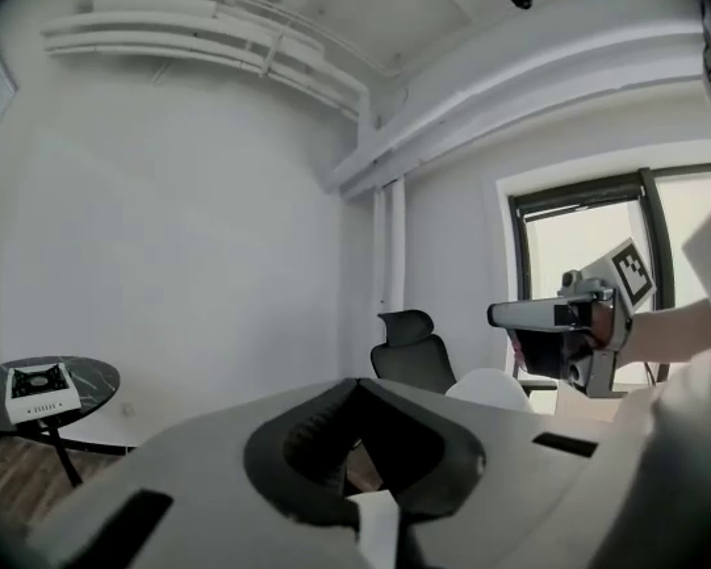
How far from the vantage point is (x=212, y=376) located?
1.04 metres

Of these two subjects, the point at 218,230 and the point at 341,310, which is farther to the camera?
the point at 341,310

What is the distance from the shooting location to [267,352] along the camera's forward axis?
4.171ft

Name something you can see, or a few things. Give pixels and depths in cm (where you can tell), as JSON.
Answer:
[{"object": "white garment", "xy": [379, 534]}, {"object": "chair", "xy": [410, 348], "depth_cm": 90.8}]

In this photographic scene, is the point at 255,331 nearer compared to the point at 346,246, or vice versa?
the point at 255,331

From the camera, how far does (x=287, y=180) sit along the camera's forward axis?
140.9 cm

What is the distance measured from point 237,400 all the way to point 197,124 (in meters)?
2.00

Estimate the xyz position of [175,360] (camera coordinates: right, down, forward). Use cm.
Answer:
(-108.9, 46.7, 91.5)

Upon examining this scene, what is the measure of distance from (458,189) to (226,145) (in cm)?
168.7

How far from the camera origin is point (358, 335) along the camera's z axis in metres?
1.73

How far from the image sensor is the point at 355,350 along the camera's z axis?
5.598 feet

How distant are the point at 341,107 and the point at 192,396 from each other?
8.088 feet

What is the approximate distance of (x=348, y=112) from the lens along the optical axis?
4.674ft

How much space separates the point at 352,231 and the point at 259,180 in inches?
34.91

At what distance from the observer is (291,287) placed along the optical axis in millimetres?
1406

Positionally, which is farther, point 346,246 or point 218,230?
point 346,246

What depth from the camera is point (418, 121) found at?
0.82 meters

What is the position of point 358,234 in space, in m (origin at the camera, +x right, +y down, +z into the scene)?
(0.024, -0.463, 1.799)
